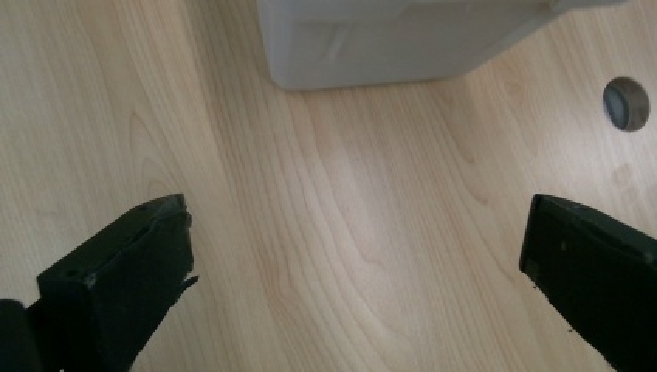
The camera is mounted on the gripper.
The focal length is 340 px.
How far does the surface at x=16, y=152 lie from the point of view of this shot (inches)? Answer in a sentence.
Its depth is about 8.2 inches.
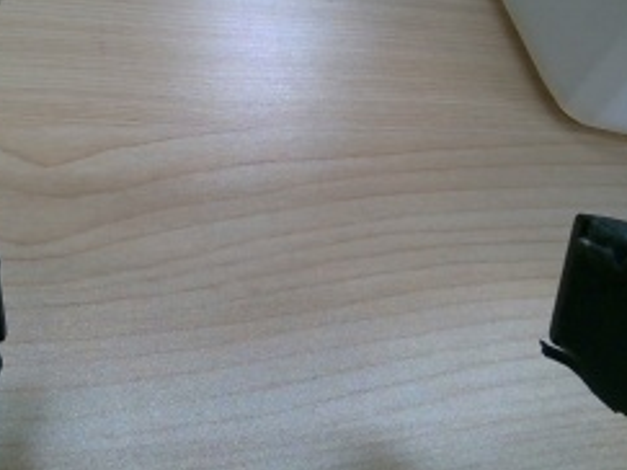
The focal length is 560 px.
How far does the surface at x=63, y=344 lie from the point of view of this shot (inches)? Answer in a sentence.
Its depth is about 4.3 inches.
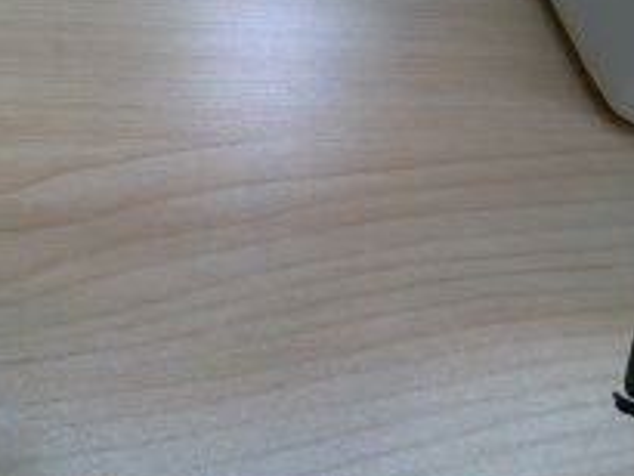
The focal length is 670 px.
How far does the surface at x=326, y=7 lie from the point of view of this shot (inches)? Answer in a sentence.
Its depth is about 8.3 inches.
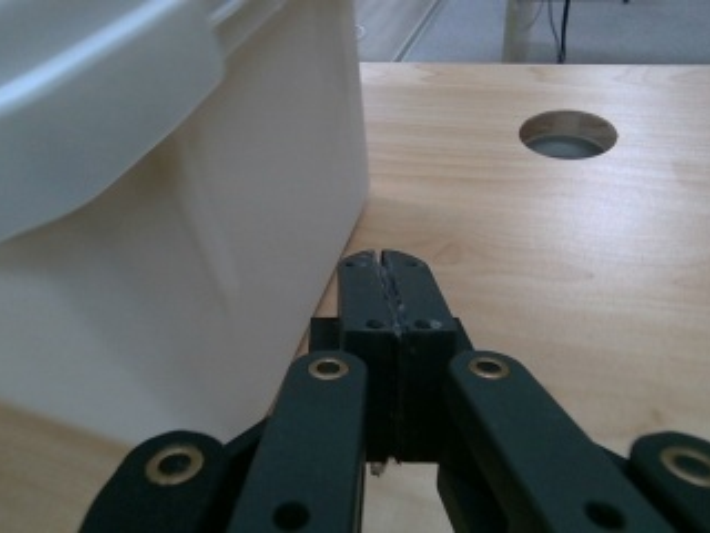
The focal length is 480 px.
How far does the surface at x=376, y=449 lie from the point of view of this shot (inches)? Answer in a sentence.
Its depth is about 3.2 inches.
